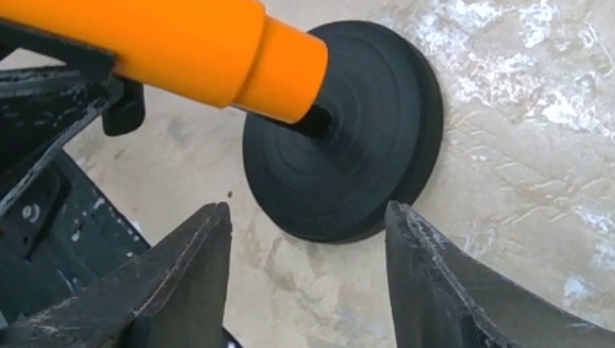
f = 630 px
> How far is point [10, 267] from me, looking through this camera?
19.3 inches or so.
> How far apart are point [279, 171] and point [579, 74] in real space, point to point?
Around 6.0 inches.
> Estimate the depth separation of point [142, 203] relative to point [108, 87].
It's 9.2 inches deeper.
